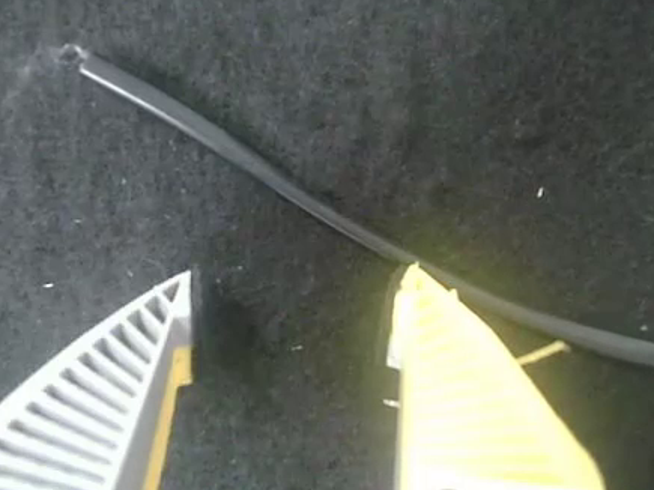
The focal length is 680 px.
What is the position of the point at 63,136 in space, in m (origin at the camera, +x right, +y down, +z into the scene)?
(-0.049, -0.020, 0.124)

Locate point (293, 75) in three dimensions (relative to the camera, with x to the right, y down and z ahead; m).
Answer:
(-0.006, -0.032, 0.126)

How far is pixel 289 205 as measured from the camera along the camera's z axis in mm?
129

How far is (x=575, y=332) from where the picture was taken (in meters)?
0.134

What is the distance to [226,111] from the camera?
0.414 feet

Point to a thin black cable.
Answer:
(241, 154)

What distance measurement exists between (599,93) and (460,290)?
0.045 m

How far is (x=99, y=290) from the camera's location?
0.421 feet

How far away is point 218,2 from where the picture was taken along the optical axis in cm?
12.4

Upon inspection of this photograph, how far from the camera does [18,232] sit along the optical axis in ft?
0.413

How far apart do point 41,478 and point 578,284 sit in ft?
0.325

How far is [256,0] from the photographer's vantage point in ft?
0.407

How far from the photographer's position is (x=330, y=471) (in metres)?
0.136

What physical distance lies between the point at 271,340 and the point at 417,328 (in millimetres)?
32

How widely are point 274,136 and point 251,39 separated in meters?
0.018
